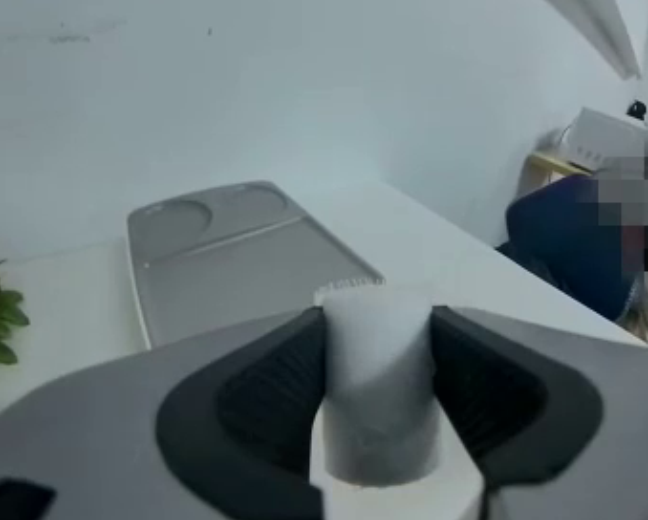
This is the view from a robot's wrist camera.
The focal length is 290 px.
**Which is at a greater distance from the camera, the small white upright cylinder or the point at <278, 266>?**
the point at <278, 266>

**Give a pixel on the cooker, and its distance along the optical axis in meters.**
No cooker in view, so I can't say.

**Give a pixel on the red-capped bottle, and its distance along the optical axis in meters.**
This image doesn't seem to have a red-capped bottle in it.

